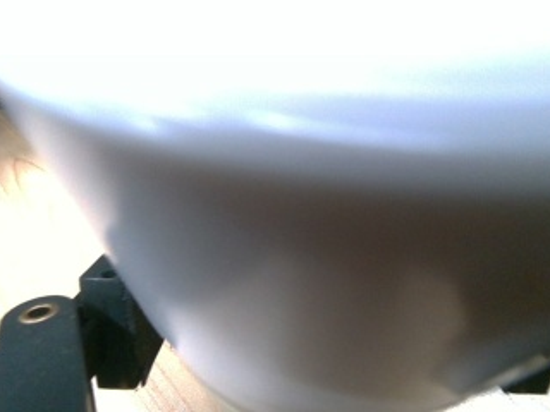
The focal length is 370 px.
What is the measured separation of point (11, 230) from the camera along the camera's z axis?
15.7 centimetres

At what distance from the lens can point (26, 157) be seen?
0.606ft

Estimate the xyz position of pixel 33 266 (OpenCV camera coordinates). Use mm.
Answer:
(-95, 24, 146)

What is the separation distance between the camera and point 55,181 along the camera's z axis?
0.570 feet

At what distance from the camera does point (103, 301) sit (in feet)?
0.23

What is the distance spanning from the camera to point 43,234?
0.511ft

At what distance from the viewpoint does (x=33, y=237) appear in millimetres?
155

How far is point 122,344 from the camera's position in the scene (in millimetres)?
70

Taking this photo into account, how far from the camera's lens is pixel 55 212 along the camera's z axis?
0.16m

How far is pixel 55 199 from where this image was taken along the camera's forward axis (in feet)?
0.55

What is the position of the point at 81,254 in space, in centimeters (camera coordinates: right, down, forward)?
(-7.8, 2.0, 15.0)

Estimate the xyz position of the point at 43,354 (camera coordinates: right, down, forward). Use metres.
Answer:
(-0.034, 0.022, 0.055)
